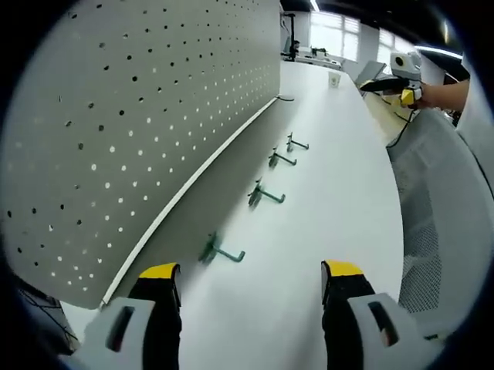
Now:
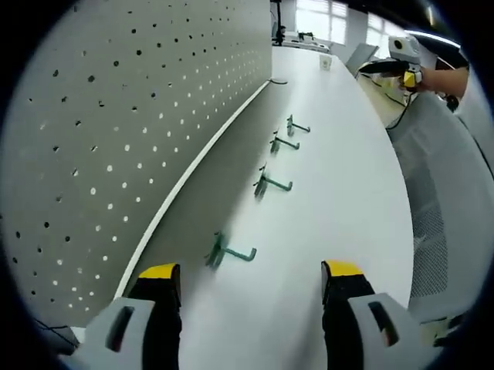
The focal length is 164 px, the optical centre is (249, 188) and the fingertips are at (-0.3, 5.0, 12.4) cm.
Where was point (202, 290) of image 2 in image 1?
[193, 286]
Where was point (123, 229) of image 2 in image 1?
[129, 222]
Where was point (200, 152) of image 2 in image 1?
[204, 162]
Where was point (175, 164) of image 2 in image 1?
[180, 171]
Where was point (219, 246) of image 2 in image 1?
[211, 245]
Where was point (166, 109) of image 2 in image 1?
[176, 120]
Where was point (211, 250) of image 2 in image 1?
[203, 248]
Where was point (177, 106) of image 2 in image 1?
[186, 119]
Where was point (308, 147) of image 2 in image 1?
[306, 163]
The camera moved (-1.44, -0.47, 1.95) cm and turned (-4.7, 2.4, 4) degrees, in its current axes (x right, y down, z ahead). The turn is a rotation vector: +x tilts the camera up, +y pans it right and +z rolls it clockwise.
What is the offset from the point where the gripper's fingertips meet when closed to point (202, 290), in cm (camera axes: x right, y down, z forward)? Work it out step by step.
Match in image 1: (193, 286)
Lens distortion: large, but it mostly cancels out here
Corrected for the turn = (193, 286) rotated by (4.7, -2.4, -4) degrees = (194, 273)
Parallax in y = 273 - 290 = -17 px
Pixels from centre = 273 - 188 = 85 px
Depth = (focal length * move down - pixels from centre * move ahead) / parallax = (164 * (-0.47) - 85 * 1.95) / (-17) = (-77.08 - 165.75) / (-17) = -242.83 / (-17) = 14.3 cm
Right of the camera: about -5.0 cm
Down from the camera: about 10.8 cm
From the fingertips = (right, down, depth) - fingertips = (-5.0, 10.8, 14.3) - (-0.3, 5.0, 12.4) = (-4.7, 5.8, 1.9) cm
Is that point where the fingertips would close? no
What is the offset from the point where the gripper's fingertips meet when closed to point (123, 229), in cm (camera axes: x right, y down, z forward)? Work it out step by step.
Match in image 1: (129, 222)
Lens distortion: large, but it mostly cancels out here
Corrected for the turn = (129, 222) rotated by (4.7, -2.4, -4) degrees = (122, 218)
Parallax in y = 218 - 229 = -11 px
Pixels from centre = 218 - 188 = 30 px
Depth = (focal length * move down - pixels from centre * move ahead) / parallax = (164 * (-0.47) - 30 * 1.95) / (-11) = (-77.08 - 58.5) / (-11) = -135.58 / (-11) = 12.3 cm
Right of the camera: about -12.6 cm
Down from the camera: about 4.1 cm
From the fingertips = (right, down, depth) - fingertips = (-12.6, 4.1, 12.3) - (-0.3, 5.0, 12.4) = (-12.3, -0.9, -0.1) cm
Is that point where the fingertips would close? no
